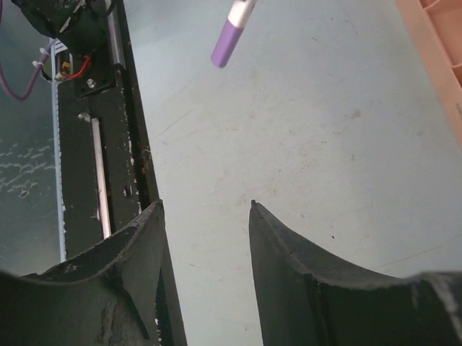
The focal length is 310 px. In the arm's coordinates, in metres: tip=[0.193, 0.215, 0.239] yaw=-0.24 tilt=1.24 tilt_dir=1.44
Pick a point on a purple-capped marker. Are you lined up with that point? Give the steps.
Purple-capped marker: at (231, 41)
Where the gripper would land, going straight down: (262, 249)
Offset right in the image: about 0.011 m, ignoring height (the point only appears left of the landing spot because of the viewpoint)
Offset up in the image: about 0.112 m
Image right, in the arm's axes = (cos(yaw), sin(yaw)) = (cos(-0.24), sin(-0.24)) = (0.971, -0.238)
Image up, in the arm's axes = (-sin(yaw), cos(yaw)) = (0.238, 0.971)
Move = offset right * image right + offset up * image up = 0.011 * (0.971, -0.238) + 0.112 * (0.238, 0.971) = (0.037, 0.106) m
Target = tip + move = (0.193, 0.215) + (0.037, 0.106) = (0.230, 0.321) m
Distance to move = sqrt(0.037^2 + 0.106^2) = 0.112 m
Lined up (within 0.02 m)? 0.112 >= 0.02, so no
